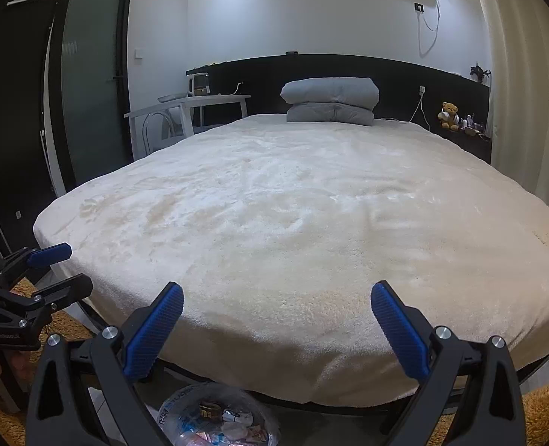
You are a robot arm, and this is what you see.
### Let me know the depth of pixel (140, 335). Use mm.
Roughly 71 millimetres.

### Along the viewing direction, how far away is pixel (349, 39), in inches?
It's 57.7 inches away.

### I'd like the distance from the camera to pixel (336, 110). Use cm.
Around 139.9 centimetres.

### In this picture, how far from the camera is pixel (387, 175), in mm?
Somewhere near 435 millimetres.

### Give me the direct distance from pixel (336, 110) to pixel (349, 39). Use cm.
It comes to 87.5 centimetres.

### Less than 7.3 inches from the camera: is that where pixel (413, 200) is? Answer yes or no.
No

